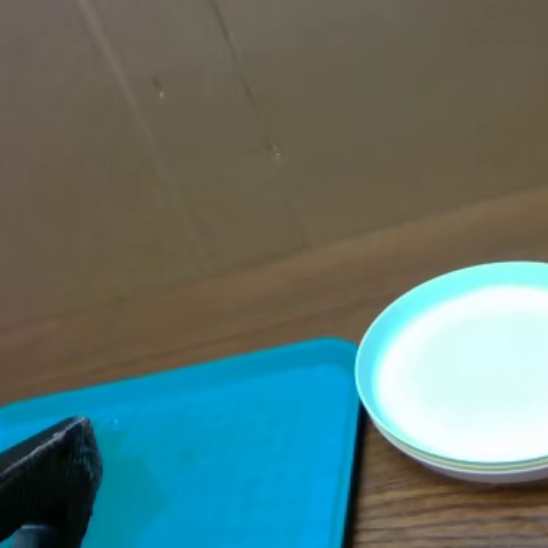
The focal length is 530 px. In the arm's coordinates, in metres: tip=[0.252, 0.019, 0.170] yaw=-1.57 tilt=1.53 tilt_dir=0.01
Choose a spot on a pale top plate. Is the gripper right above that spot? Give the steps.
Pale top plate: pixel (509, 366)
Spot straight below the gripper: below the image
Offset right in the image ≈ 0.050 m
Offset up in the image ≈ 0.206 m
Image right, in the arm's axes = (cos(yaw), sin(yaw)) = (cos(-1.57), sin(-1.57)) = (0.001, -1.000)
Image up, in the arm's axes = (-sin(yaw), cos(yaw)) = (1.000, 0.001)
Move = offset right * image right + offset up * image up = 0.050 * (0.001, -1.000) + 0.206 * (1.000, 0.001) = (0.206, -0.050) m
Goal = tip + move = (0.252, 0.019) + (0.206, -0.050) = (0.458, -0.031) m
Distance to move = sqrt(0.206^2 + (-0.050)^2) = 0.212 m
Lined up (within 0.02 m)? 0.212 >= 0.02, so no
